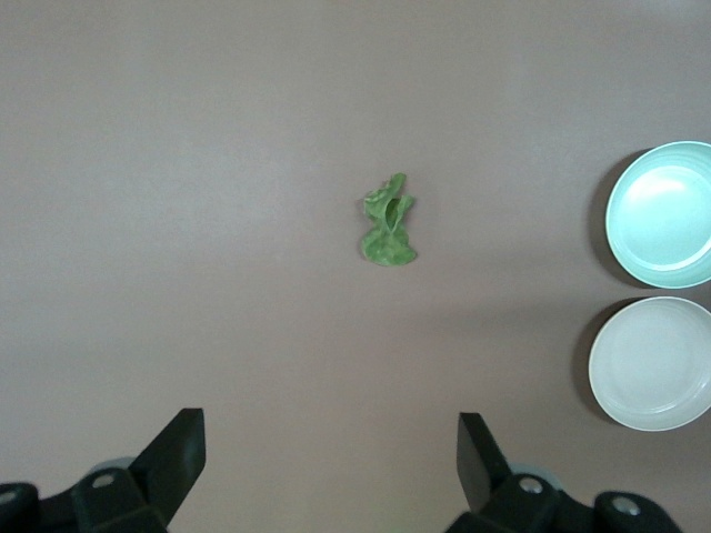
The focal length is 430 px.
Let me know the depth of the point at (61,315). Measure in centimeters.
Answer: 63.0 centimeters
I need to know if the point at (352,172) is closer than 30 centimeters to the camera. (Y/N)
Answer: N
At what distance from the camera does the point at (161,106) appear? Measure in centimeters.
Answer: 59.1 centimeters
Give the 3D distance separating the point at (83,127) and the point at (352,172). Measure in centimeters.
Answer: 38.1 centimeters
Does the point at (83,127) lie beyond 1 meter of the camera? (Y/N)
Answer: N
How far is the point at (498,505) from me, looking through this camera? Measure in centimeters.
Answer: 9.7 centimeters
